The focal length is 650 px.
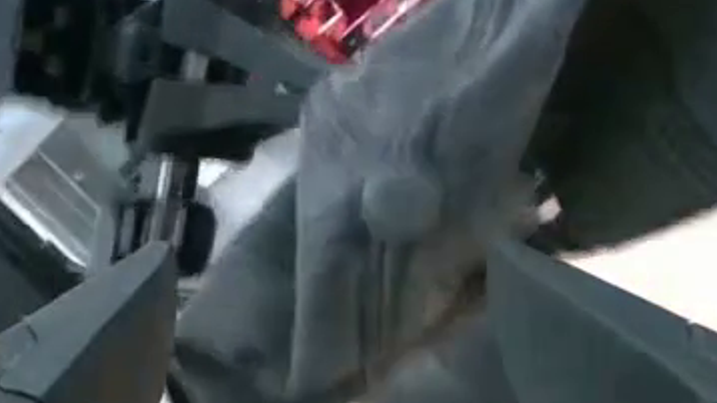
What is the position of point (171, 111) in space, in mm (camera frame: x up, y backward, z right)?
(33, -229, -69)

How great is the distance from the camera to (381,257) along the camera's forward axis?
0.151m

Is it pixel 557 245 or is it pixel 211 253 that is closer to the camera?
pixel 557 245

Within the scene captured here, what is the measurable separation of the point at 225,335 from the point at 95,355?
10.3cm

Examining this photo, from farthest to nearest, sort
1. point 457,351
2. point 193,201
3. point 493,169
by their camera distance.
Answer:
point 457,351 > point 193,201 > point 493,169

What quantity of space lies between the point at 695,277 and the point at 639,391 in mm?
412

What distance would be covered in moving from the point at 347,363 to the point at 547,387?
0.078 m

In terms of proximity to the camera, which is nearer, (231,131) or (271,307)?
(271,307)

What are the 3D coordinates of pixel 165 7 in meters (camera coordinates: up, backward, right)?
(0.071, -0.224, -0.071)

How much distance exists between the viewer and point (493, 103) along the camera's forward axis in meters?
0.140

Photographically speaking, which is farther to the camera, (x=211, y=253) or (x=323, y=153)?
(x=211, y=253)

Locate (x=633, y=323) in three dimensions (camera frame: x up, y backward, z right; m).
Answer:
(-0.014, -0.078, 0.030)

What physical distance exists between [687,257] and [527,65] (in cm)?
37.5

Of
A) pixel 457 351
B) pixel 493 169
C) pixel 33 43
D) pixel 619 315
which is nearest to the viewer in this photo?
pixel 619 315

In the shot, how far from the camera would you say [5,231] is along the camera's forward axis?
666 millimetres

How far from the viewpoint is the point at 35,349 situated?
64 mm

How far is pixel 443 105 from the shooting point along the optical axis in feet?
0.471

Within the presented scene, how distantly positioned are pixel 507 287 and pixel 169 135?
0.539ft

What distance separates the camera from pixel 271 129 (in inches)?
8.92

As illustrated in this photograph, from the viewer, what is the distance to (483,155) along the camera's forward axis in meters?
0.144

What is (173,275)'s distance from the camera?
96 mm

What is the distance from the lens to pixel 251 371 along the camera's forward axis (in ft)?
0.558

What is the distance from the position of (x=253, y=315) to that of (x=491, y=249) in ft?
0.262
